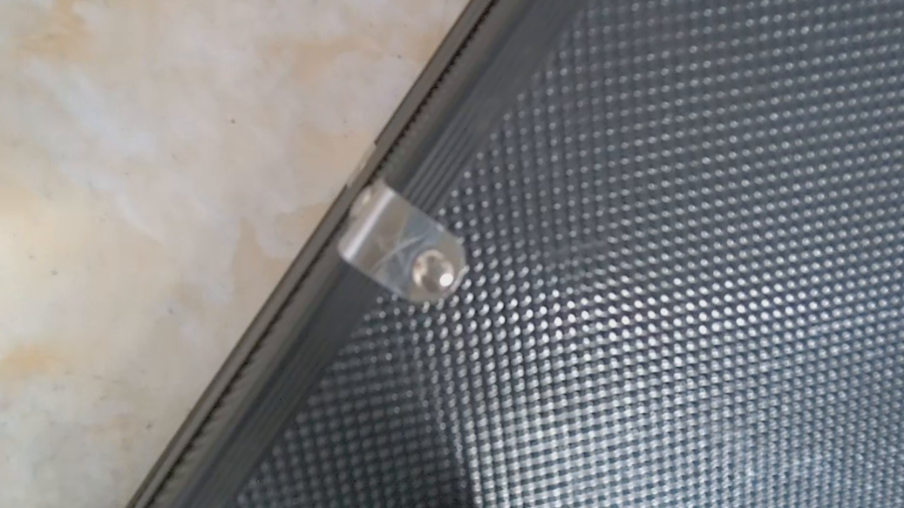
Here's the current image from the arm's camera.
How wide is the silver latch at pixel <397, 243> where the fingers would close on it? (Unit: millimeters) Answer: around 12 millimeters
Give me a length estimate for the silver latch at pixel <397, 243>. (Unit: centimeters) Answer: around 2.0 centimeters
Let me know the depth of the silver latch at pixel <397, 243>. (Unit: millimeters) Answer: around 89 millimeters
